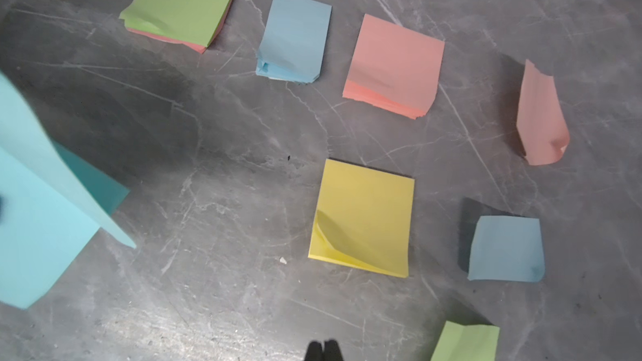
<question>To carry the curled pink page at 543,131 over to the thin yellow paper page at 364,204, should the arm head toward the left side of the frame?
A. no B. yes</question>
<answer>B</answer>
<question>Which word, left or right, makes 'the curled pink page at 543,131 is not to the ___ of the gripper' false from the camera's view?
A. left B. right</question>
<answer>B</answer>
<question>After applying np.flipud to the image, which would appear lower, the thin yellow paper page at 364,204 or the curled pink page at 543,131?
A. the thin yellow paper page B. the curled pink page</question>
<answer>B</answer>
